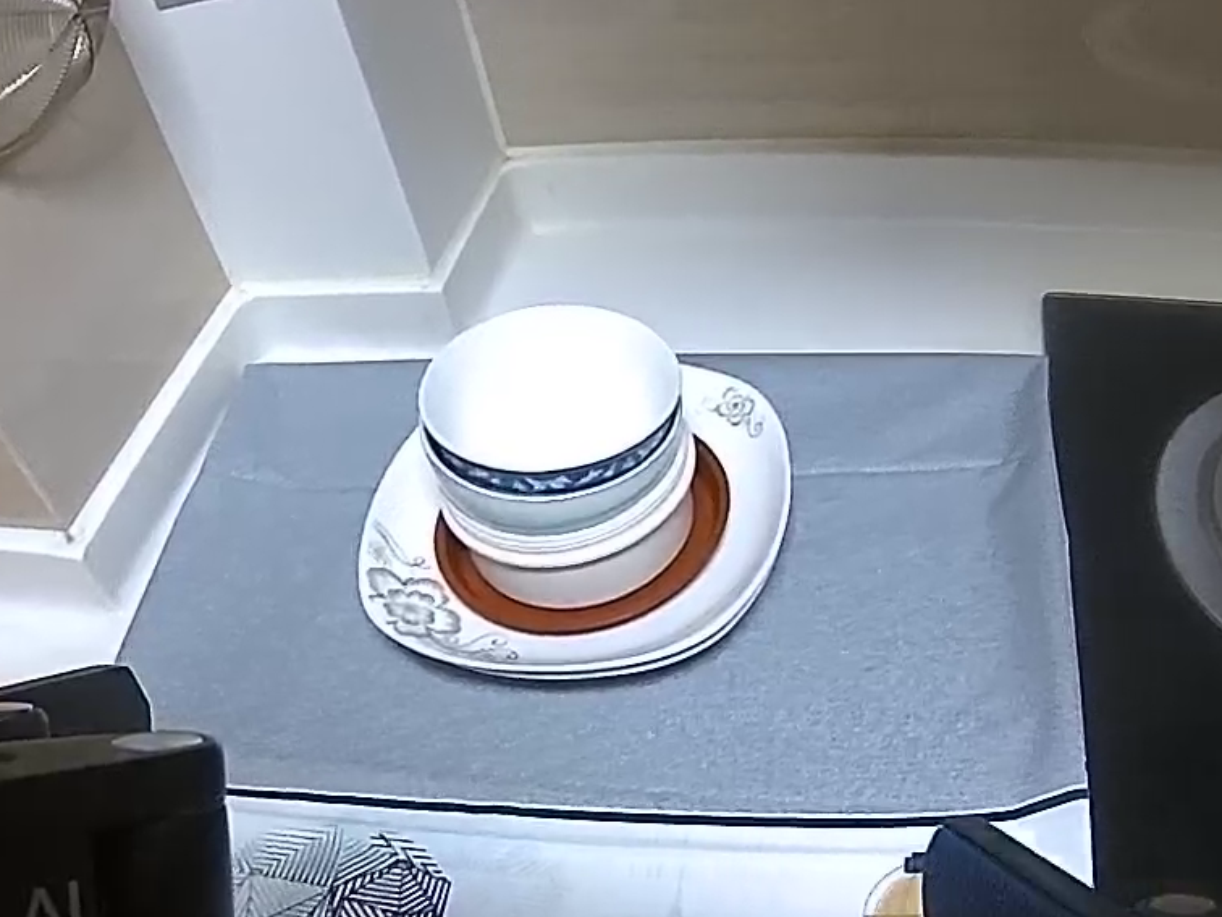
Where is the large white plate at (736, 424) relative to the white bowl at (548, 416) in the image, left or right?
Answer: right
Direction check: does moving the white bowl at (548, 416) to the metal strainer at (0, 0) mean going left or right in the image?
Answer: left
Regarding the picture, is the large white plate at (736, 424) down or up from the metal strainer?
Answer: down
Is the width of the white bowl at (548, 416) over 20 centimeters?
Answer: no
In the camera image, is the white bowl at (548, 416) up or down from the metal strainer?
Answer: down
